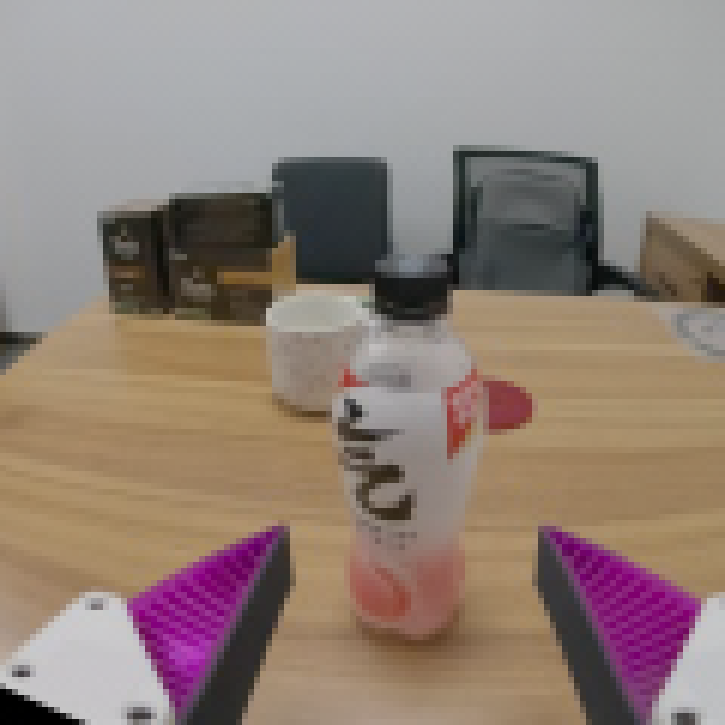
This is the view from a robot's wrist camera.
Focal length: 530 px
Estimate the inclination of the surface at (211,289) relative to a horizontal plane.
about 90 deg
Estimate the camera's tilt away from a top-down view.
about 62 deg
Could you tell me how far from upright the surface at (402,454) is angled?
about 4 deg
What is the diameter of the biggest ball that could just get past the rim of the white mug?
about 8.4 cm
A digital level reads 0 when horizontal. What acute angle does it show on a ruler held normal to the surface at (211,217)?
about 1 deg
